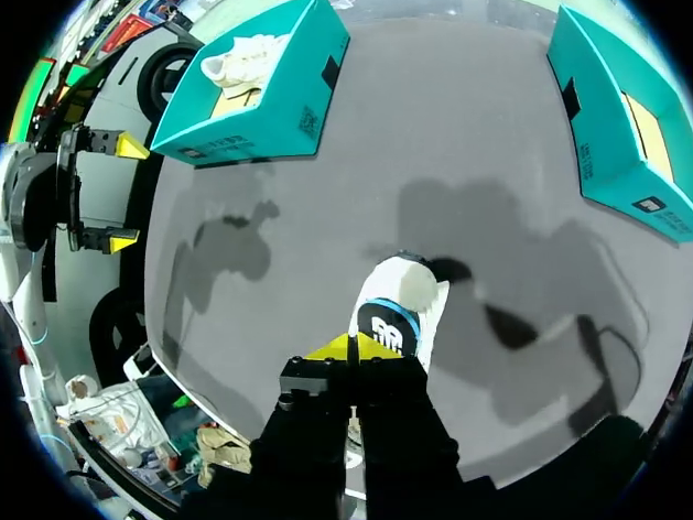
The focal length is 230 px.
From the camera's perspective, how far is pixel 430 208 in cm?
26.8

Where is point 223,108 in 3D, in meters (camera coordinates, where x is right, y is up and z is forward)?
(-0.313, 0.373, 0.433)

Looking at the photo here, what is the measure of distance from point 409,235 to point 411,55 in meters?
0.313

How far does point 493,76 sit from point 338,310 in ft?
1.407

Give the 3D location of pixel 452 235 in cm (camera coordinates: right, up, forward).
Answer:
(12.6, 2.9, 25.8)

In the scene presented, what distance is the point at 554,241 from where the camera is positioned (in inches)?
8.06

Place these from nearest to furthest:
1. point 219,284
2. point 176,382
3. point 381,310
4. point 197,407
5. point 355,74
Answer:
point 381,310 < point 355,74 < point 219,284 < point 176,382 < point 197,407

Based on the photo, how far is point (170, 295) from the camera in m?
0.493

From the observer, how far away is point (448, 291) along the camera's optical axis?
0.849ft

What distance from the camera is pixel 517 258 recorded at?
226 mm

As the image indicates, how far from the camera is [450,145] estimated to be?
0.256 meters

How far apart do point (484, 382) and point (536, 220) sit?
8.54 inches

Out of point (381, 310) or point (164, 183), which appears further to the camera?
point (164, 183)

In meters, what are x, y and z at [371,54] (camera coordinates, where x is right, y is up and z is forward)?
(0.042, 0.364, 0.294)

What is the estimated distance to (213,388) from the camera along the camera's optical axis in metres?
0.429

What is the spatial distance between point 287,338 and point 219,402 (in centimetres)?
31.7

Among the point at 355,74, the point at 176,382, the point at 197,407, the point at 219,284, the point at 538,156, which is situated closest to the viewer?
the point at 538,156

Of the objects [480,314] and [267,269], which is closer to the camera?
[480,314]

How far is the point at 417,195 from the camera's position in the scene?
274mm

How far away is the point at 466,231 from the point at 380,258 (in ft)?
0.367

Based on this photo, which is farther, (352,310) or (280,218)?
(280,218)

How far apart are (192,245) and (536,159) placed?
2.127 feet

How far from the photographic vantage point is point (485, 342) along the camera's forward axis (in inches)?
9.41
